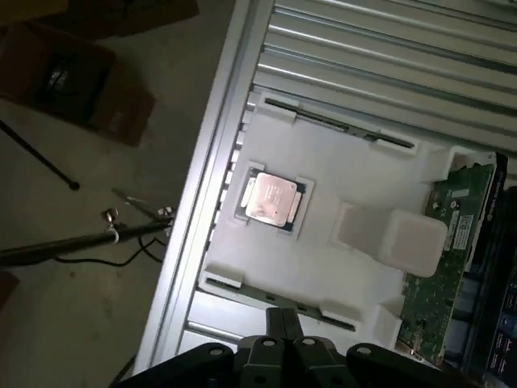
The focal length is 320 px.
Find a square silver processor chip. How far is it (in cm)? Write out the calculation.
Location: (271, 197)
Endpoints: (244, 191), (297, 208)
Apparent span = sqrt((297 - 244)**2 + (208 - 191)**2) = 56 px
Actual span ~ 4.9 cm
Distance from the camera = focal length * actual span / apparent span = 320 * 4.9 / 56 = 28.0 cm
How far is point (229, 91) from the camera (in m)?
0.311
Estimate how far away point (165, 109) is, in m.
1.171
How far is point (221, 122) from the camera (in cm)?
31.1
